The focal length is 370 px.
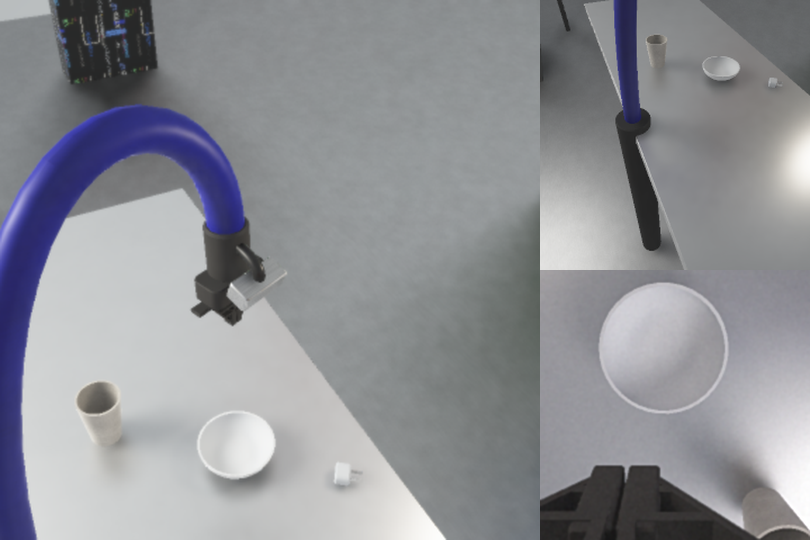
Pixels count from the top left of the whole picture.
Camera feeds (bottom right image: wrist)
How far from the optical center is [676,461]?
0.400m

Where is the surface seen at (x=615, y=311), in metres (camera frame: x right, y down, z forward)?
(-0.052, -0.080, 0.327)

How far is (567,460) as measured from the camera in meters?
0.399

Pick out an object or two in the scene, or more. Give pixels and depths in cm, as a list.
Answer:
- cup [775, 515]: 34.3 cm
- bowl [663, 348]: 36.3 cm

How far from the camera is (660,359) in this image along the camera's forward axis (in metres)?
0.366

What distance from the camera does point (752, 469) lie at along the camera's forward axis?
1.324ft

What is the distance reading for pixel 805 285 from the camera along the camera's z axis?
1.157 feet

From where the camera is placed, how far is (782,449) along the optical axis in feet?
1.303

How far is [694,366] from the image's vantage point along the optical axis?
36.6 centimetres

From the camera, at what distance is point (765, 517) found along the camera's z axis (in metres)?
0.344
